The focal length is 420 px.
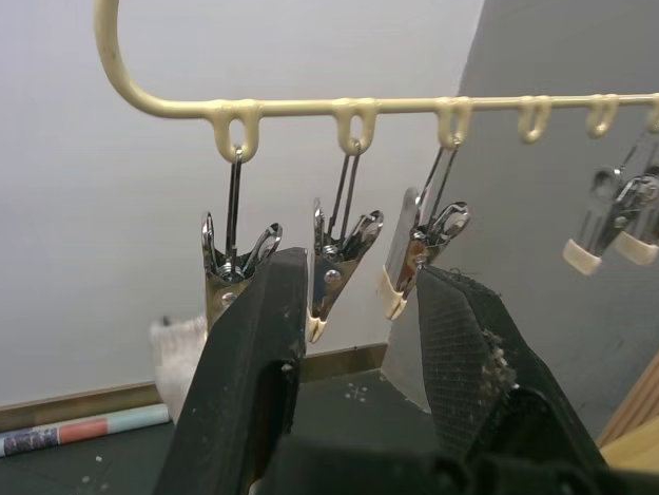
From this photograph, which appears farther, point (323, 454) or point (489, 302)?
point (489, 302)

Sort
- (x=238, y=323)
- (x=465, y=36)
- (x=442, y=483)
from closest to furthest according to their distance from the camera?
1. (x=442, y=483)
2. (x=238, y=323)
3. (x=465, y=36)

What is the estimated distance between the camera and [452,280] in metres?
0.089

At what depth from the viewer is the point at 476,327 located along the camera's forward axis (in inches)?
2.87

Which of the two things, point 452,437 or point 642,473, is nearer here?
point 642,473

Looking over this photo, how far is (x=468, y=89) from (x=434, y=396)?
94.2 centimetres

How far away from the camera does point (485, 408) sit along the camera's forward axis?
6.6 centimetres

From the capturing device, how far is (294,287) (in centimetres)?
7.9

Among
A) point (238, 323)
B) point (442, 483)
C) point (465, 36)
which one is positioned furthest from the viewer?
point (465, 36)

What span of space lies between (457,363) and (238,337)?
0.131 feet

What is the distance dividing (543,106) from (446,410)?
0.186m

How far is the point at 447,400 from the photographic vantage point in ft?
0.255

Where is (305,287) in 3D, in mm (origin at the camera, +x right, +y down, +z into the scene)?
(-5, 8, 82)

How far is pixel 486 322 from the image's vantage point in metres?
0.074

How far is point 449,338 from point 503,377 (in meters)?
0.018

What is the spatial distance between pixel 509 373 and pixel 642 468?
395 millimetres

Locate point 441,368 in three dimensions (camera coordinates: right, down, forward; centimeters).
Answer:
(2.2, 2.4, 8.3)

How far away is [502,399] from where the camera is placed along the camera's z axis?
63mm

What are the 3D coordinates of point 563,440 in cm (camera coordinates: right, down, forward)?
(3.4, 2.8, 6.0)

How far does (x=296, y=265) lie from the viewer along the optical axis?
8.7cm

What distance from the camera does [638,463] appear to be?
34.4 cm

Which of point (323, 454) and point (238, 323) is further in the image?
point (238, 323)
